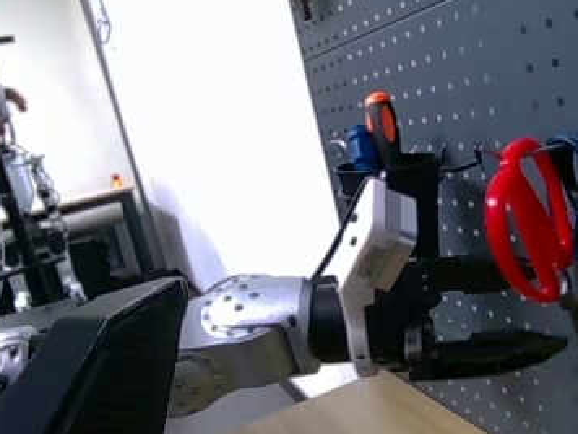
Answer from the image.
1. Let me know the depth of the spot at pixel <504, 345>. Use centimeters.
36.2 centimetres
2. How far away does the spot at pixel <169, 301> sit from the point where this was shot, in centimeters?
9.9 centimetres
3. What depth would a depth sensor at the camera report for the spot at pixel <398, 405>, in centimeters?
70.9 centimetres
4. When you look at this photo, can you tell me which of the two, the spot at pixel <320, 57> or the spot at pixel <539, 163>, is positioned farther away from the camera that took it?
The spot at pixel <320, 57>
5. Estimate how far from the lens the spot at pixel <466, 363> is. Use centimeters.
36.0 centimetres
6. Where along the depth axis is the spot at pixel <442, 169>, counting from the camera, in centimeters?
50.2 centimetres
